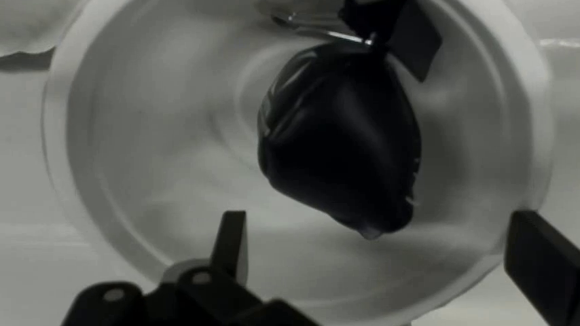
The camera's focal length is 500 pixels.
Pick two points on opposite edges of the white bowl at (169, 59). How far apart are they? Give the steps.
Real size ~ 15.8 cm
Opposite edges: (55, 53), (548, 176)
Size in the image = sqrt((548 - 55)**2 + (176 - 53)**2) = 508 px
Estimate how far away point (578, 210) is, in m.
0.216
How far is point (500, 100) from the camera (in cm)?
15.7
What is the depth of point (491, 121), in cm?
16.3
